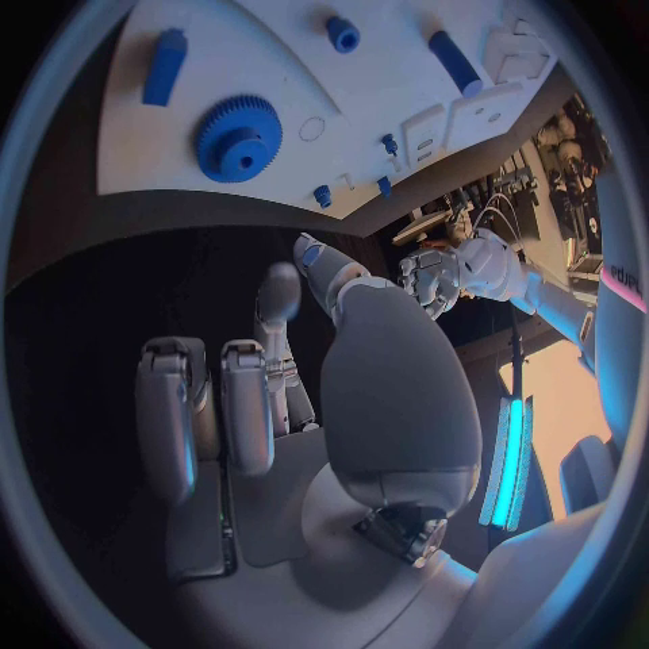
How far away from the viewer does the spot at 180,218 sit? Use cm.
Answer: It's 15 centimetres away.
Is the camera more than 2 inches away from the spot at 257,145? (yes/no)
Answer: yes
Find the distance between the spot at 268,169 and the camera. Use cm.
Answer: About 15 centimetres from the camera.
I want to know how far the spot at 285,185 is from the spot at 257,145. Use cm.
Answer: roughly 9 centimetres
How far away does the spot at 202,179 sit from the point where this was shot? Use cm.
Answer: About 11 centimetres from the camera.
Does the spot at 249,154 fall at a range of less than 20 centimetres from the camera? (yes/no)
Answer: yes
